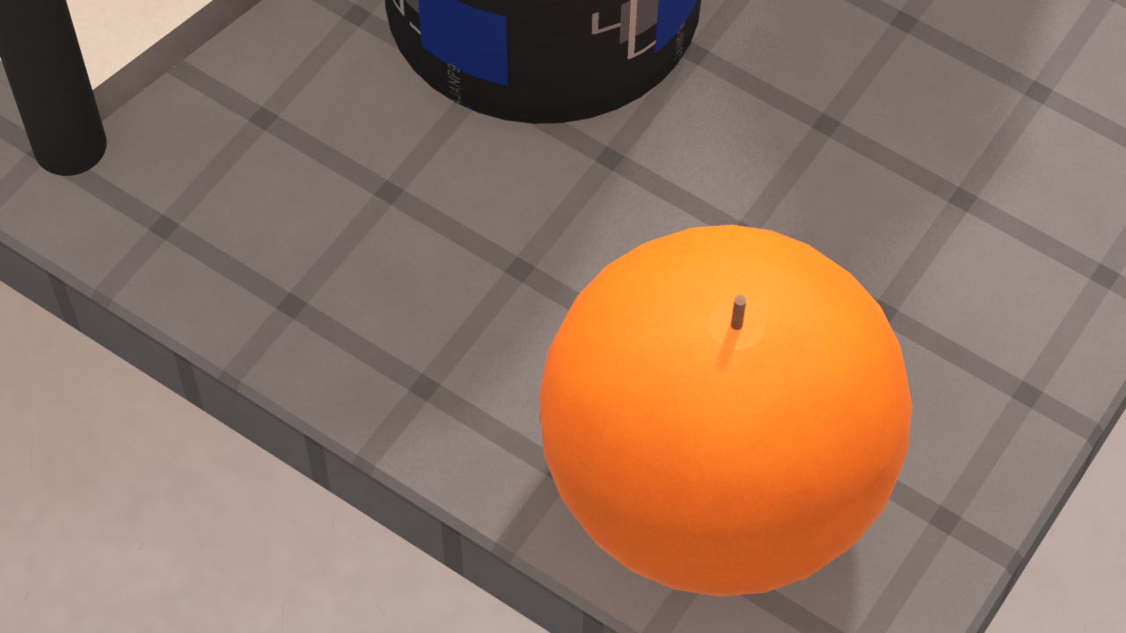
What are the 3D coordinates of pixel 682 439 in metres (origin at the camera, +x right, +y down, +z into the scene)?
(0.024, 0.025, 0.468)

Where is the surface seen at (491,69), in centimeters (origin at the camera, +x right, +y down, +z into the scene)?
(-1.8, -6.1, 56.6)

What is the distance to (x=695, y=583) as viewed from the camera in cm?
49.0

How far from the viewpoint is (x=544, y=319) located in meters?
0.561

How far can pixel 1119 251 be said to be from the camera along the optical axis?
1.876 ft

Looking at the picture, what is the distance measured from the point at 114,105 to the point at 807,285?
0.669 ft

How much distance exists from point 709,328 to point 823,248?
0.350 feet

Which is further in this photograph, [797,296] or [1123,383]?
[1123,383]

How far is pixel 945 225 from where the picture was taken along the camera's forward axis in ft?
1.888

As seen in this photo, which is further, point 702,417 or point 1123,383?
point 1123,383

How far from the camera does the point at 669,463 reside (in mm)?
470

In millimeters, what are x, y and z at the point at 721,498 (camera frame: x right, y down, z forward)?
(33, 37, 469)

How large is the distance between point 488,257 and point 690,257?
95 mm

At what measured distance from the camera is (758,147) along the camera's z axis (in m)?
0.587

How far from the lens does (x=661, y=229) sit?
0.574m

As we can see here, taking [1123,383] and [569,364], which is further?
[1123,383]

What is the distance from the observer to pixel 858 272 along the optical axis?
0.568 meters

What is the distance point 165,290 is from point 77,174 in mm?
43

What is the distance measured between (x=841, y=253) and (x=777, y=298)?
9.7 centimetres

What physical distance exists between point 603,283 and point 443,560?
0.099m

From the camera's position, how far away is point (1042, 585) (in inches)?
59.79
